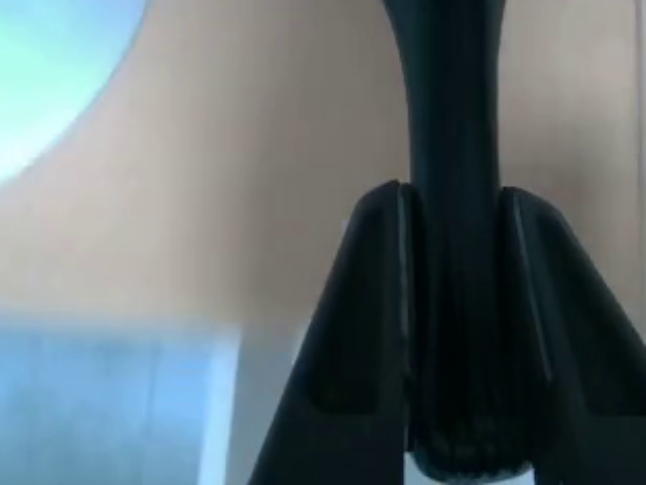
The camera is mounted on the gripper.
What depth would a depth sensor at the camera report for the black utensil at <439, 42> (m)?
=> Roughly 0.128 m.
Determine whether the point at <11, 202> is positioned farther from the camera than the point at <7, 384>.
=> No.
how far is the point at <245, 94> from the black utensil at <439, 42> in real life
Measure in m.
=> Roughly 0.117 m.
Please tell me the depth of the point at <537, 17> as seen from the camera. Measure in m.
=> Roughly 0.221 m.
